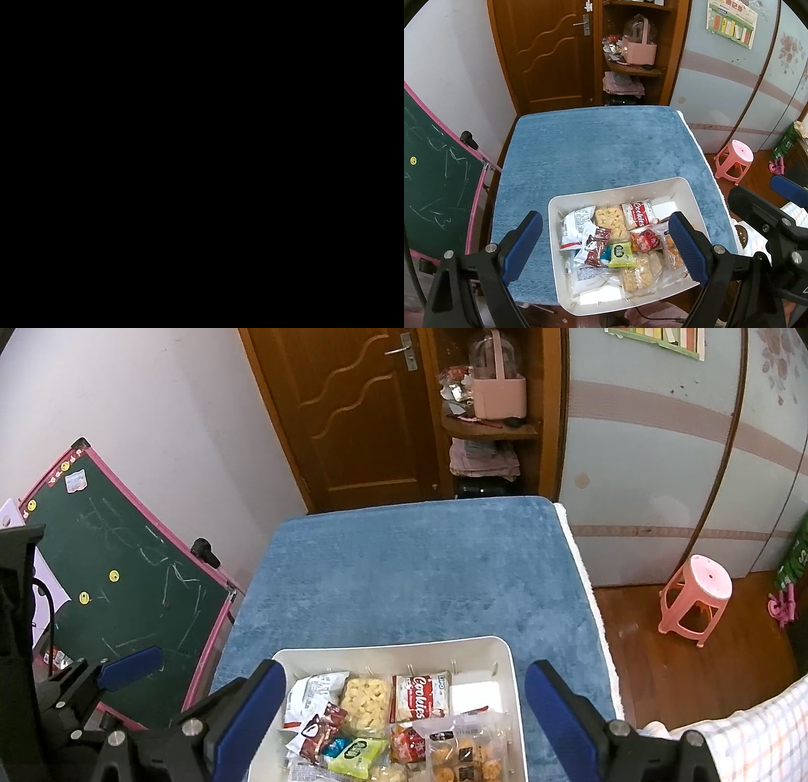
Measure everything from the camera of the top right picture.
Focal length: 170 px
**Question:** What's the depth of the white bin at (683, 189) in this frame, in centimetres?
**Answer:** 37.3 centimetres

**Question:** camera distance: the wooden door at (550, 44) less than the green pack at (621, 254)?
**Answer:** no

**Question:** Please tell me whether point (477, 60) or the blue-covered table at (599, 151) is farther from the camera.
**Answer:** point (477, 60)

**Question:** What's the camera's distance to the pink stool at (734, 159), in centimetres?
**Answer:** 106.6 centimetres

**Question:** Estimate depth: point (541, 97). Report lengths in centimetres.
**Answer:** 151.3 centimetres

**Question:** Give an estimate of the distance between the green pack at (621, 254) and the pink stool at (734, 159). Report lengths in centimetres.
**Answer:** 128.0 centimetres

